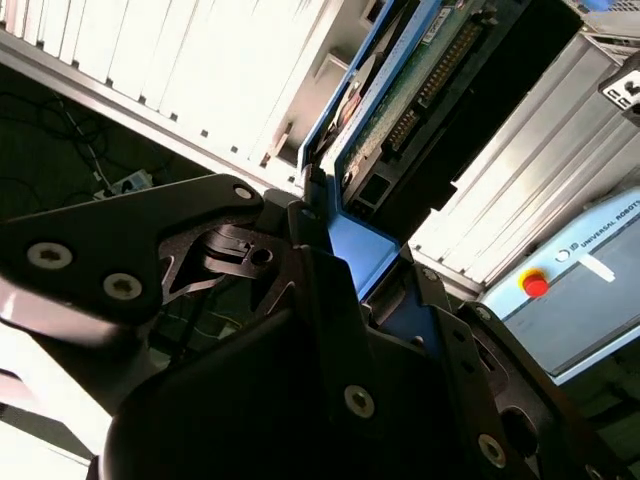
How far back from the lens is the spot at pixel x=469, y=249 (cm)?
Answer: 55.1 centimeters
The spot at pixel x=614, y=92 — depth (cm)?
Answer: 32.0 centimeters
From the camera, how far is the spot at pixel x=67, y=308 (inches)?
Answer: 2.4 inches
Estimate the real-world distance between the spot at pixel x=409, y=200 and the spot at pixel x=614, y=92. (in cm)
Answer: 30.7 centimeters
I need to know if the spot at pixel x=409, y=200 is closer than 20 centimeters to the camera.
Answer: Yes
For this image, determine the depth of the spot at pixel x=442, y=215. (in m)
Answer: 0.525 meters
